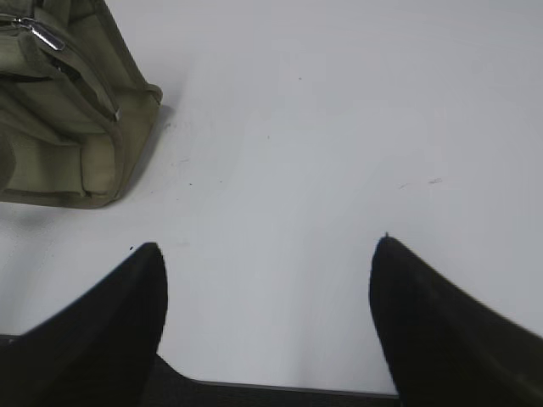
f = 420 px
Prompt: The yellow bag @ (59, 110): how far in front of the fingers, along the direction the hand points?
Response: 25.6 cm

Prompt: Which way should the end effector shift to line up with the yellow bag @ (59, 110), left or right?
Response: left

